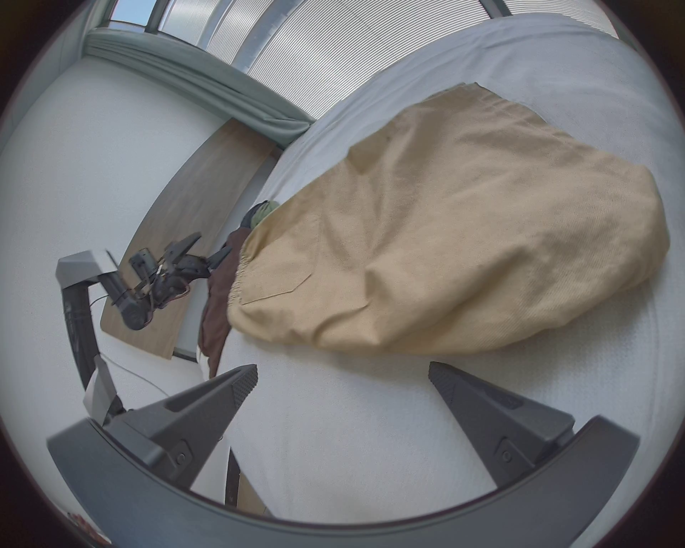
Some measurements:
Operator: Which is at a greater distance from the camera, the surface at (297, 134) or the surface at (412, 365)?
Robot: the surface at (297, 134)
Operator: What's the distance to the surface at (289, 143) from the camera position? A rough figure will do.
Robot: about 110 cm
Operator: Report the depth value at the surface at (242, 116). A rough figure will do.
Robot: about 86 cm
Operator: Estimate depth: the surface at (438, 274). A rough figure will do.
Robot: about 8 cm
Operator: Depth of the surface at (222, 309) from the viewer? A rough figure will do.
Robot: about 40 cm
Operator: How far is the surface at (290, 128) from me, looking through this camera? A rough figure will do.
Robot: about 98 cm
